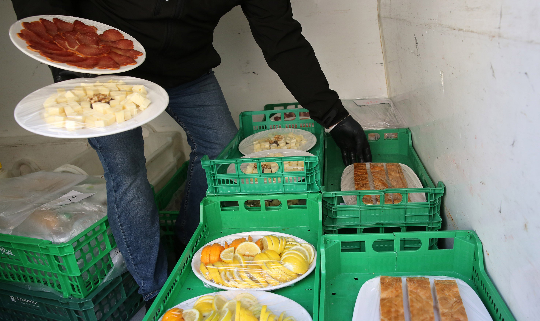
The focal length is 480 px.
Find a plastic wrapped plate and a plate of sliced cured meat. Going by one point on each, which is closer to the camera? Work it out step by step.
Plastic wrapped plate: pixel (41, 127), depth: about 112.6 cm
Plate of sliced cured meat: pixel (77, 44), depth: about 140.6 cm
Comparison: 112.6 < 140.6
Closer: plastic wrapped plate
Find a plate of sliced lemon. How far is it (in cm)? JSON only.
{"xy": [255, 261], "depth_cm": 126.9}
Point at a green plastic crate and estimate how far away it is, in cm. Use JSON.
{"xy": [379, 210], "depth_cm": 142.1}
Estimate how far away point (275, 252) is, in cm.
129.5
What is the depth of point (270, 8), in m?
1.728
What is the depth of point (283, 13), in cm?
174.1
